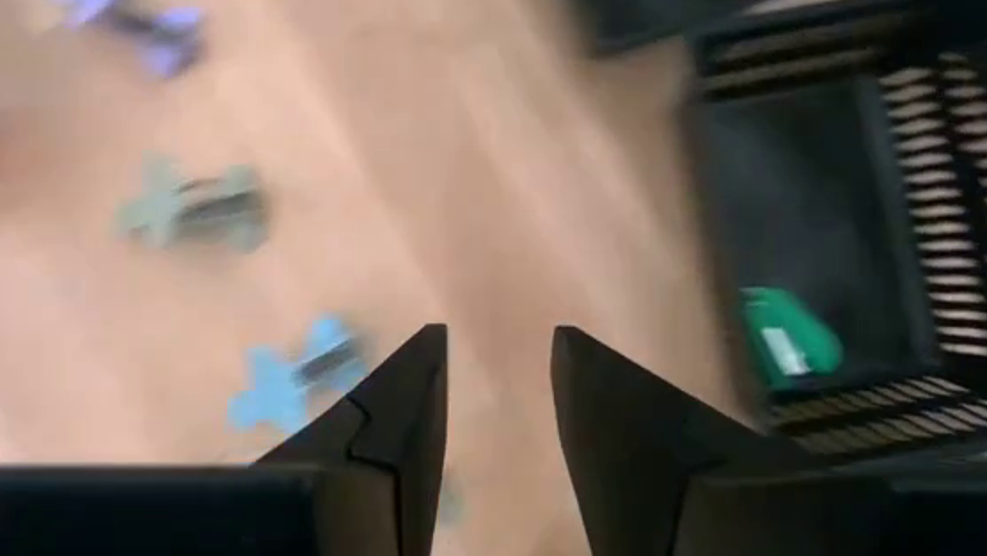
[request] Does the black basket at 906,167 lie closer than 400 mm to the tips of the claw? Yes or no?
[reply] Yes
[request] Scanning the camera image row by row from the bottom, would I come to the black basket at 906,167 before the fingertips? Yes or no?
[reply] No.
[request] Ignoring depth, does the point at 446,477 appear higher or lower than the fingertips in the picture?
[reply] In the picture, the point at 446,477 appears lower than the fingertips.
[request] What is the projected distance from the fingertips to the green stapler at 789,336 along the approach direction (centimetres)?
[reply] Approx. 10.7 cm.
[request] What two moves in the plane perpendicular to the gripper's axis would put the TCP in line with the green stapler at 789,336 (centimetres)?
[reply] The in-plane displacement from the gripper axis to the green stapler at 789,336 amounts to 12.4 cm to the right and 5.5 cm down.
